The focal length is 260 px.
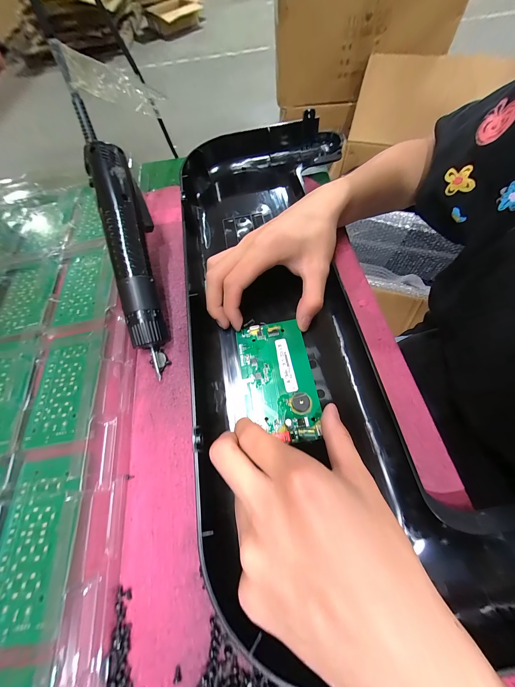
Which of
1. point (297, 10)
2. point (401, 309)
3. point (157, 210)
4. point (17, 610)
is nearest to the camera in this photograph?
point (17, 610)

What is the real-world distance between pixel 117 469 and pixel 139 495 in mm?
28

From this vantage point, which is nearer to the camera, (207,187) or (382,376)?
(382,376)

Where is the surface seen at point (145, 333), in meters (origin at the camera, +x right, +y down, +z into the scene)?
(-0.100, -0.009, 0.231)

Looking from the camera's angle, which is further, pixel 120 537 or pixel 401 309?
pixel 401 309

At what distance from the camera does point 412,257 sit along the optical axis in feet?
2.620

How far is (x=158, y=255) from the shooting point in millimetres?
306

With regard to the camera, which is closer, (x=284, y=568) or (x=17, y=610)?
(x=284, y=568)

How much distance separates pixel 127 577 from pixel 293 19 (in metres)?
1.177

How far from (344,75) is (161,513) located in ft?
3.950

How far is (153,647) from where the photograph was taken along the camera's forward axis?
6.32 inches

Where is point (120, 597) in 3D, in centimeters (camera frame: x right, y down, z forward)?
(-9.1, 16.9, 17.1)

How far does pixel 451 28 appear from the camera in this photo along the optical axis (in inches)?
28.61

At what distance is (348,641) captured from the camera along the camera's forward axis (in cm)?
10.3

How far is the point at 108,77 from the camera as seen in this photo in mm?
247

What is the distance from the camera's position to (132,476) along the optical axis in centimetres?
20.4

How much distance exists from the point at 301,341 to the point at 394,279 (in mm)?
600

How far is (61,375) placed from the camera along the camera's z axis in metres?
0.240

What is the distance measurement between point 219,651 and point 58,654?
92 millimetres

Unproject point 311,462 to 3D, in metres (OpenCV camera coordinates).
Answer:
(0.029, 0.063, 0.137)

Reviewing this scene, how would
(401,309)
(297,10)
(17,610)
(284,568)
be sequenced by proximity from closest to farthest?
(284,568) < (17,610) < (401,309) < (297,10)

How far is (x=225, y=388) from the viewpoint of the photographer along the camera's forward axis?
0.740 ft

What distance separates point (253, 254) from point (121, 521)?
228 mm
